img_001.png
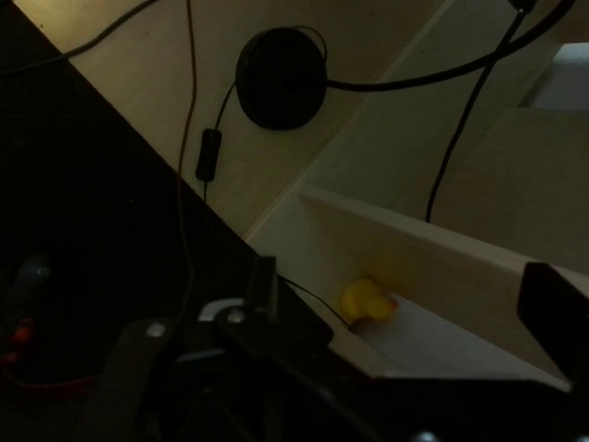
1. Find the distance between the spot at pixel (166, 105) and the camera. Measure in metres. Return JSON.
{"answer_m": 0.496}
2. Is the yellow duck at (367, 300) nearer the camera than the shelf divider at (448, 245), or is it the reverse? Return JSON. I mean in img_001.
{"answer": "shelf divider"}
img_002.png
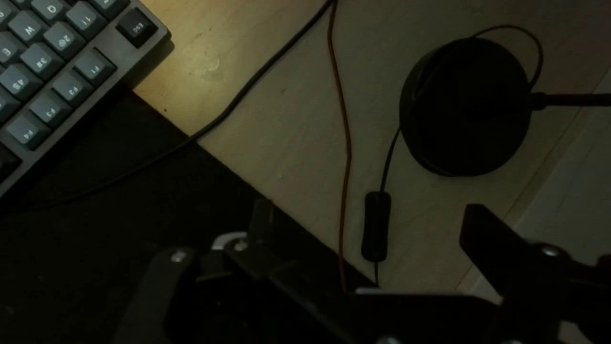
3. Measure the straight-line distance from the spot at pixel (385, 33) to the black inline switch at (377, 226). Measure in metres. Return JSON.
{"answer_m": 0.163}
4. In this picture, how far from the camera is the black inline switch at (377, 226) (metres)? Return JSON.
{"answer_m": 0.304}
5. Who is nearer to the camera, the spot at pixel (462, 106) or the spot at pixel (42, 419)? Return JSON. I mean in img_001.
{"answer": "spot at pixel (42, 419)"}
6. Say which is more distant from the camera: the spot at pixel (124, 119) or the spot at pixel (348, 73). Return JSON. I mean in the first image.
{"answer": "spot at pixel (348, 73)"}
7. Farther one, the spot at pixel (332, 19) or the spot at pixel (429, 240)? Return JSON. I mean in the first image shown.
{"answer": "spot at pixel (332, 19)"}
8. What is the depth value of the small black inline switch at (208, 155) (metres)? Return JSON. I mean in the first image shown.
{"answer_m": 0.526}
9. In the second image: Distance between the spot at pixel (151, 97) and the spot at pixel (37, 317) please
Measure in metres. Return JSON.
{"answer_m": 0.182}
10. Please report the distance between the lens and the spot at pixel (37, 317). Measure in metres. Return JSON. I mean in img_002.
{"answer_m": 0.258}
